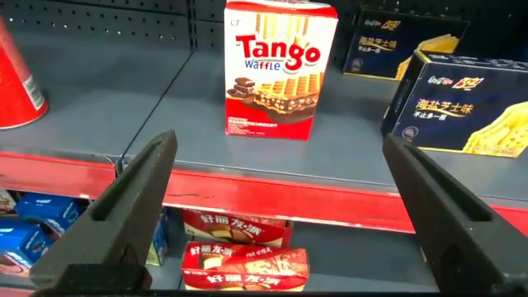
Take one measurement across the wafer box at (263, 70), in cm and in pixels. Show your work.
Real size: about 9.5 cm
Opposite edges: (224, 70), (325, 70)
Size in the image = 325 - 224 = 101 px
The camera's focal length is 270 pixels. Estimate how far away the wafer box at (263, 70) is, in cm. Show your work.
Depth = focal length * real size / size in the image = 270 * 9.5 / 101 = 25.4 cm
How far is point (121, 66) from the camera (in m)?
0.412
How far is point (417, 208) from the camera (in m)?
0.097
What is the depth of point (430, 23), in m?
0.399
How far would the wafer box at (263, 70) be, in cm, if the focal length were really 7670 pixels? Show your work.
Depth = focal length * real size / size in the image = 7670 * 9.5 / 101 = 721.4 cm
